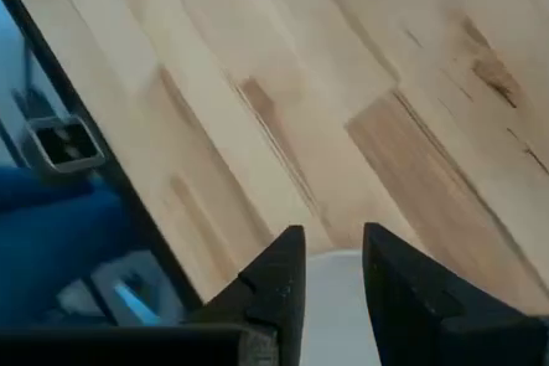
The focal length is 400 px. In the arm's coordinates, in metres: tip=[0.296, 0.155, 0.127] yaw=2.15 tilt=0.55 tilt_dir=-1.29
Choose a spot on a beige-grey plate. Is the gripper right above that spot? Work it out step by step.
Beige-grey plate: at (332, 290)
Where the gripper would land: (437, 163)
Offset right in the picture ≈ -0.060 m
Offset up in the picture ≈ -0.092 m
Picture right, in the arm's axes = (cos(yaw), sin(yaw)) = (cos(2.15), sin(2.15)) = (-0.547, 0.837)
Picture up, in the arm's axes = (-sin(yaw), cos(yaw)) = (-0.837, -0.547)
Move = offset right × picture right + offset up × picture up = -0.060 × (-0.547, 0.837) + (-0.092) × (-0.837, -0.547) = (0.110, 0.000) m
New position = tip + move = (0.296, 0.155) + (0.110, 0.000) = (0.406, 0.155) m
Distance to move = √(0.110² + 0.000²) = 0.110 m
Lined up (within 0.02 m)? 0.110 ≥ 0.02, so no
